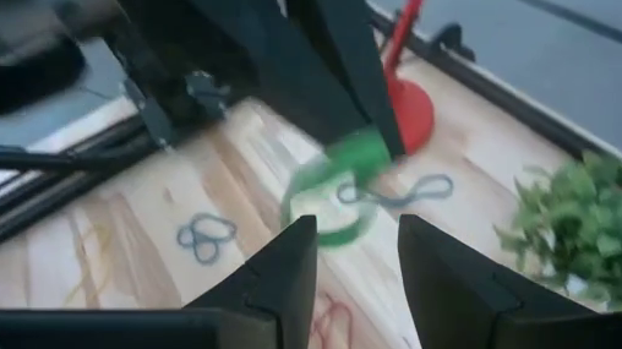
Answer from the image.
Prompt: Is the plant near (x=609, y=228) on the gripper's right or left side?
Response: Looks like right.

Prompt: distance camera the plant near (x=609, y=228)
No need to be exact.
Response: 284mm.

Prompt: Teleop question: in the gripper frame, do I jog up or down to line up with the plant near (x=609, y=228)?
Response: The gripper should go down.

